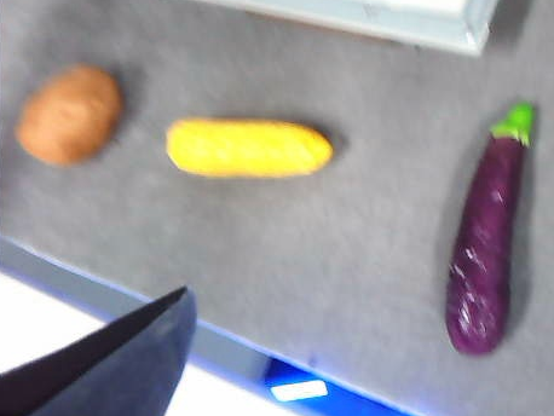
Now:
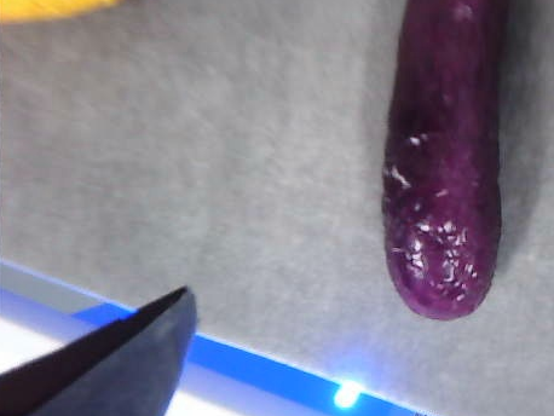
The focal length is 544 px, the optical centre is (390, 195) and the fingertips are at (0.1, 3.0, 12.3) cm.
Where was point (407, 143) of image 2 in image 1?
[463, 252]
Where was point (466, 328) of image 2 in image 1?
[485, 374]
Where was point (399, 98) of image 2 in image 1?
[460, 234]
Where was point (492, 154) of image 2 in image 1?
[506, 268]
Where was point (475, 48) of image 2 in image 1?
[501, 213]
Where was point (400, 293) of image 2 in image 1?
[452, 338]
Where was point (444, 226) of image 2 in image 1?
[481, 299]
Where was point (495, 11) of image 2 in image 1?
[510, 198]
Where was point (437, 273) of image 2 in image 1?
[475, 325]
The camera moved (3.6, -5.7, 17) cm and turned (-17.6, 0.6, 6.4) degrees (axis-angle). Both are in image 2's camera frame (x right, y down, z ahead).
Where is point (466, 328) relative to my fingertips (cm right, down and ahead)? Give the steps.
Same point in image 1: (485, 374)
Lens distortion: small
With the camera's turn undone = (485, 374) rotated by (17.6, -0.6, -6.4) degrees = (484, 190)
Disparity in y = 190 - 328 = -138 px
Pixels from centre = 190 - 195 = -5 px
Depth = (focal length * move down - pixels from centre * move ahead) / disparity = (544 * (-5.7) - (-5) * 17) / (-138) = (-3100.8 - (-85)) / (-138) = -3015.8 / (-138) = 21.9 cm
Right of the camera = (x - centre x) * depth / focal length = (466 - 390) * 21.9 / 544 = 3.1 cm
Down from the camera = (y - centre y) * depth / focal length = (328 - 195) * 21.9 / 544 = 5.4 cm
Offset = (right, down, depth) - fingertips = (3.1, 5.4, 21.9) - (0.1, 3.0, 12.3) = (3.0, 2.4, 9.6) cm
Between the fingers? no
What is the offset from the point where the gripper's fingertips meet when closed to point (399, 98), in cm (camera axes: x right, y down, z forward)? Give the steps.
Same point in image 1: (460, 234)
Lens distortion: small
With the camera's turn undone = (460, 234) rotated by (17.6, -0.6, -6.4) degrees = (451, 57)
Disparity in x = 451 - 399 = 52 px
Pixels from centre = 451 - 390 = 61 px
Depth = (focal length * move right - pixels from centre * move ahead) / disparity = (544 * 3.6 - 61 * 17) / 52 = (1958.4 - 1037) / 52 = 921.4 / 52 = 17.7 cm
Right of the camera = (x - centre x) * depth / focal length = (399 - 390) * 17.7 / 544 = 0.3 cm
Down from the camera = (y - centre y) * depth / focal length = (98 - 195) * 17.7 / 544 = -3.2 cm
Offset = (right, down, depth) - fingertips = (0.3, -3.2, 17.7) - (0.1, 3.0, 12.3) = (0.2, -6.2, 5.4) cm
Between the fingers? no
